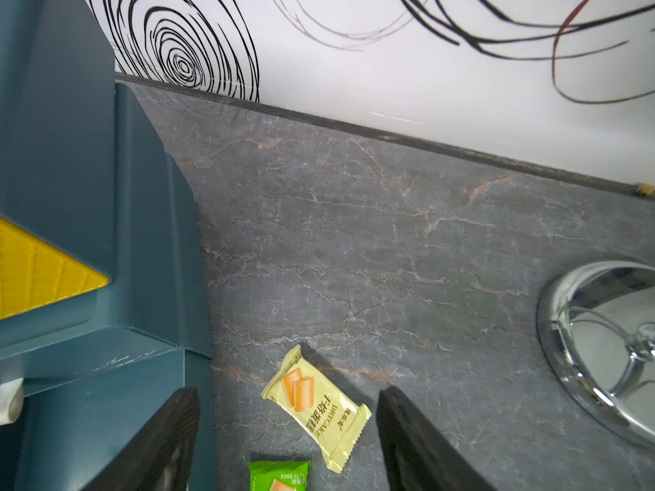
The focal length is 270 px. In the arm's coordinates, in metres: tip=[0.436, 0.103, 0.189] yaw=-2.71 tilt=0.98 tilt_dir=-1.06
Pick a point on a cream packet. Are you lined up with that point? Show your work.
Cream packet: pixel (312, 406)
Where the gripper would land if it went straight down: (309, 407)
Gap right in the picture ~ 0.004 m
Gap up in the picture ~ 0.001 m
Picture right, in the arm's axes = (cos(yaw), sin(yaw)) = (cos(-2.71), sin(-2.71)) = (-0.908, -0.418)
Picture up, in the arm's axes = (-sin(yaw), cos(yaw)) = (0.418, -0.908)
Move = gap right * picture right + gap up * picture up = 0.004 * (-0.908, -0.418) + 0.001 * (0.418, -0.908) = (-0.003, -0.003) m
New position = tip + move = (0.436, 0.103) + (-0.003, -0.003) = (0.433, 0.100) m
Distance to move = sqrt((-0.003)**2 + (-0.003)**2) = 0.004 m
Lined up (within 0.02 m)? 0.004 < 0.02, so yes
